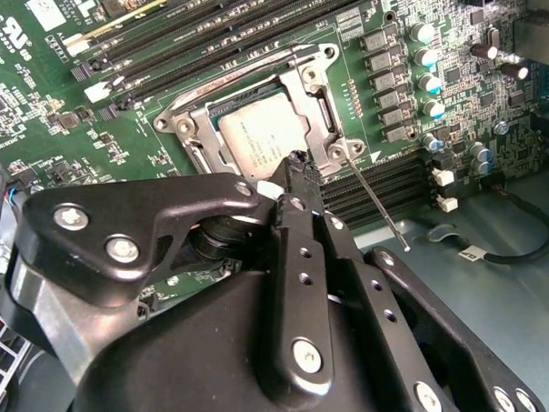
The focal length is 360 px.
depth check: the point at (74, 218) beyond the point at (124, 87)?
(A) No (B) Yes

(A) No

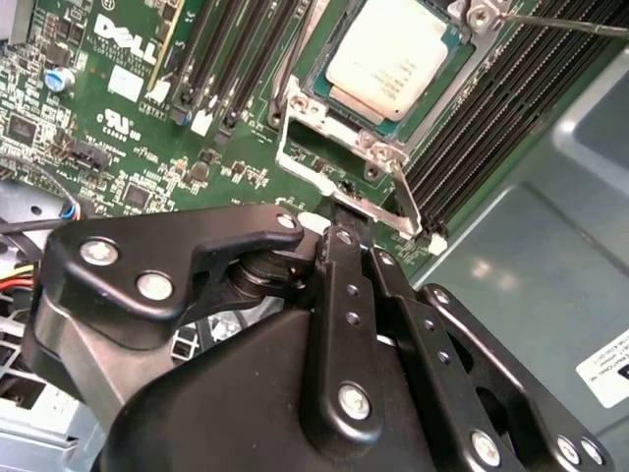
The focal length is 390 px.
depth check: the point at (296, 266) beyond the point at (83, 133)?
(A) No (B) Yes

(A) No

